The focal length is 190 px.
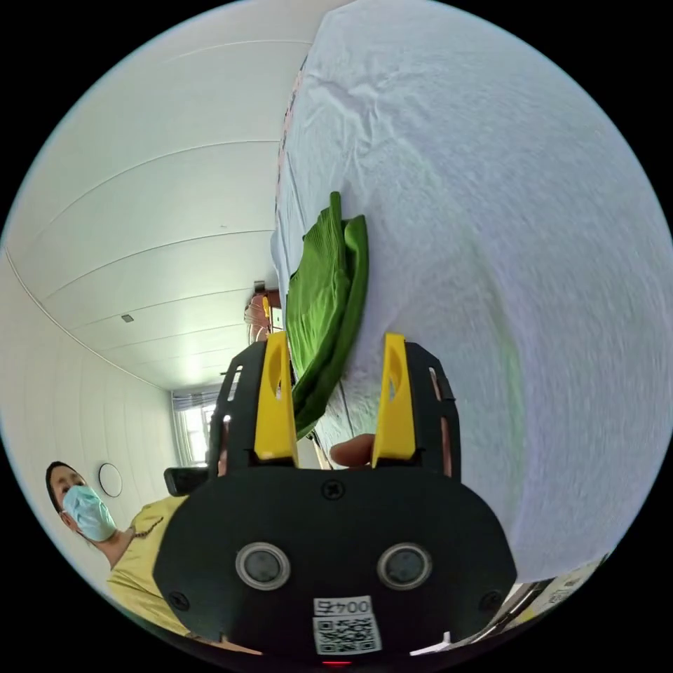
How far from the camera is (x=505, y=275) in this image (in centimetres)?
10.2

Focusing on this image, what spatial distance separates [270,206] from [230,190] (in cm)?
28.8

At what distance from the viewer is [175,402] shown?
3238 mm

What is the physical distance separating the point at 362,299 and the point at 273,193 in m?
1.165

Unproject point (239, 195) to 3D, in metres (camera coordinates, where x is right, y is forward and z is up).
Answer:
(-0.581, 0.898, 0.871)

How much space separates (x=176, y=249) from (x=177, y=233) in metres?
0.137

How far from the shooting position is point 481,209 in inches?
4.08

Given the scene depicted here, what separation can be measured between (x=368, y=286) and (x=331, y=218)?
0.457 feet

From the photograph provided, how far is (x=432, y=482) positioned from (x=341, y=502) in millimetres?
28

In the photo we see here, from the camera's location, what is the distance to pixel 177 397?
3295 millimetres

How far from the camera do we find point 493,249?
105mm

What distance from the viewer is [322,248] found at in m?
0.350

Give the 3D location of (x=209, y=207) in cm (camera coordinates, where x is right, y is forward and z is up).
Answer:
(-77.7, 87.9, 81.3)

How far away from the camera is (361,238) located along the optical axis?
0.254 meters

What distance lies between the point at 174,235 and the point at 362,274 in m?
1.429

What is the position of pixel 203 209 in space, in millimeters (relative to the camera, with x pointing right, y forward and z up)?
(-813, 872, 802)

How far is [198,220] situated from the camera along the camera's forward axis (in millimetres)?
922

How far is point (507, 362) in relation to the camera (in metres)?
0.108
